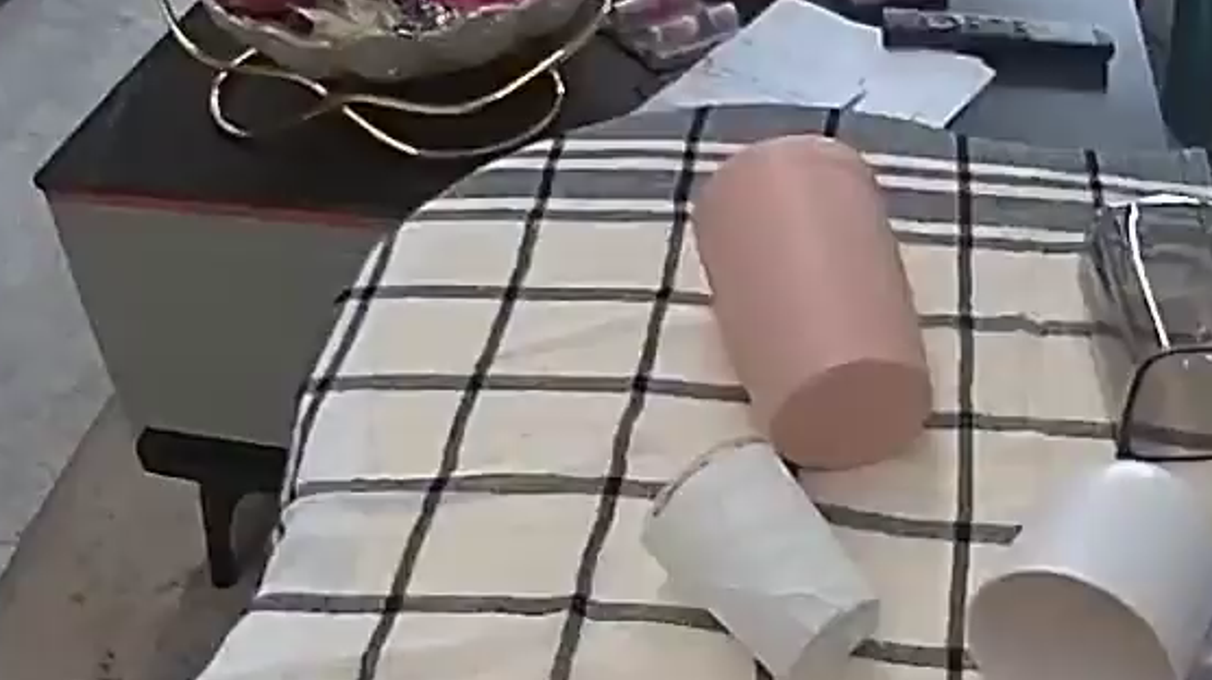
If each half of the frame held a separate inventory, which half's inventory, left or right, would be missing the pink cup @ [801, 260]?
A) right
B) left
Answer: B)
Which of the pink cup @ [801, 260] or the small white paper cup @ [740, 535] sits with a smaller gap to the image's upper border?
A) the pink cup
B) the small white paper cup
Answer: A)
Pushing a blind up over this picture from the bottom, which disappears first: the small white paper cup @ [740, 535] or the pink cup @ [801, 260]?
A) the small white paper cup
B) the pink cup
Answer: A)
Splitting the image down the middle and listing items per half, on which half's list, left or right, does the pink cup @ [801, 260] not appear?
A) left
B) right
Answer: A)
